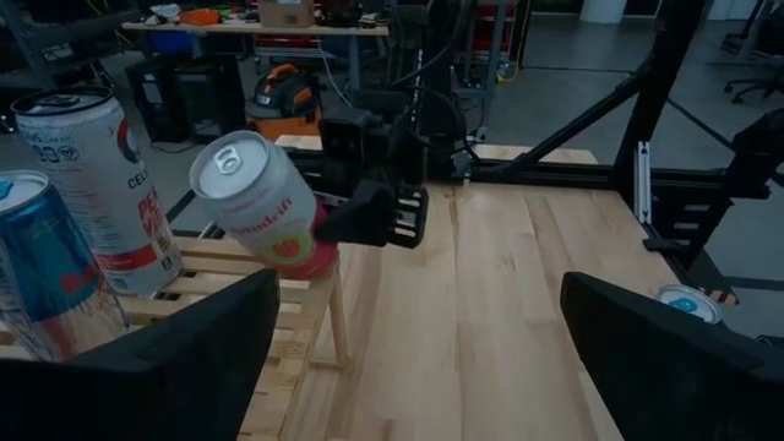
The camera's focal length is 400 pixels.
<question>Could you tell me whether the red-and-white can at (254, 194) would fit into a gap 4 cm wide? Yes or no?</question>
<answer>No</answer>
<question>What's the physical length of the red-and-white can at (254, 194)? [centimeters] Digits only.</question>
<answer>13.0</answer>
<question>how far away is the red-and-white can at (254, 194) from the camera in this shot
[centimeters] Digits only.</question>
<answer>27.3</answer>
